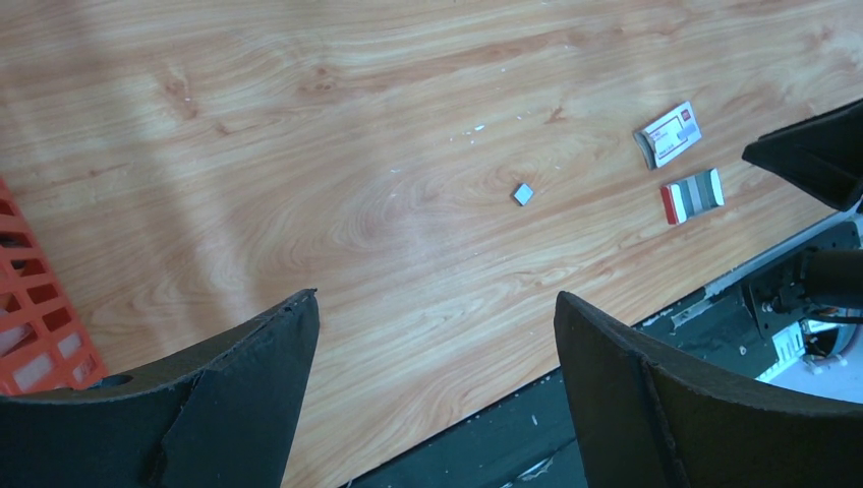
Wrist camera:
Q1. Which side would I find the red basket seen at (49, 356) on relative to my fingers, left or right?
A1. Left

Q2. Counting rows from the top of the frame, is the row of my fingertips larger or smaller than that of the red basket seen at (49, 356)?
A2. Smaller

